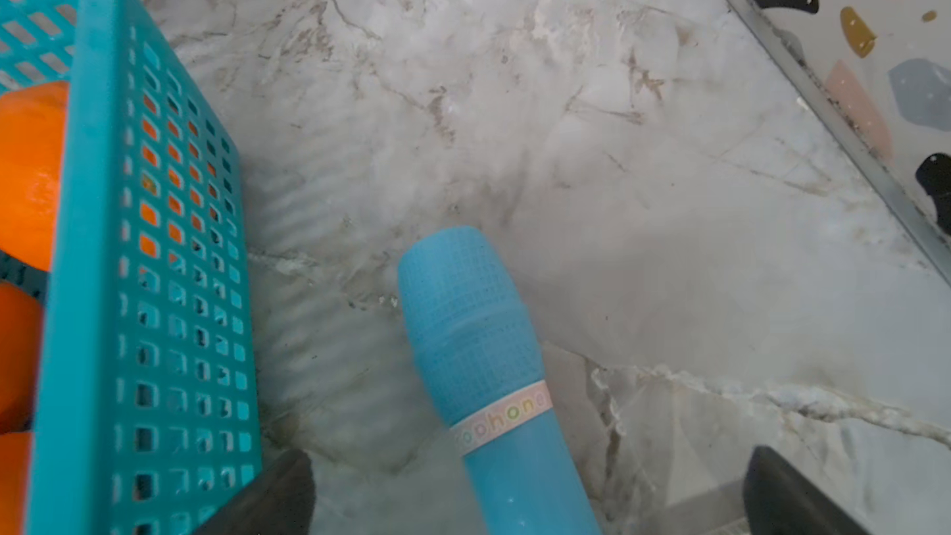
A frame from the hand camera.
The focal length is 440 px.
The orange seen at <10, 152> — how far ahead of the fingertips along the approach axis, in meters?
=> 0.08 meters forward.
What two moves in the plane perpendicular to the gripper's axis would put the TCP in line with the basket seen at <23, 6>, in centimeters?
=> Go 20 centimeters left and 8 centimeters up.
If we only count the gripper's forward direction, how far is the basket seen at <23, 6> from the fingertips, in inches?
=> Approximately 5 inches.
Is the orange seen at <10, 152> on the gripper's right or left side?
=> Left, no doubt.
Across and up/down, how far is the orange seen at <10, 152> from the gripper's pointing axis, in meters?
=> You'd move 0.18 meters left and 0.04 meters up.
